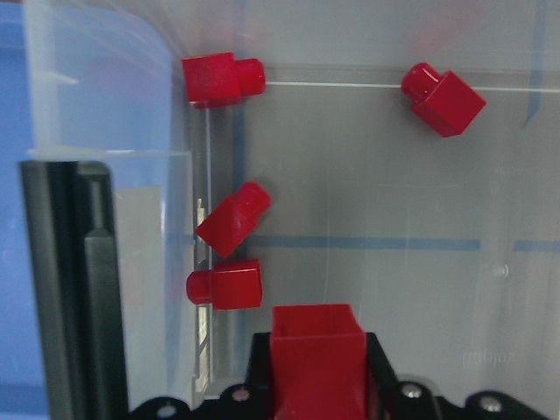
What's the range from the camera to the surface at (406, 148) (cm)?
33.8 cm or so.
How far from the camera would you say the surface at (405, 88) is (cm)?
It's about 31.4 cm away.
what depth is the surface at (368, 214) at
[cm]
Roughly 34.4 cm from the viewpoint.
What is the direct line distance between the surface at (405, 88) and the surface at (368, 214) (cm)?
It's about 10.5 cm.
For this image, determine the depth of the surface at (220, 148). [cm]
About 33.3 cm.
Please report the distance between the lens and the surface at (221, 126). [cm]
Around 33.1 cm.
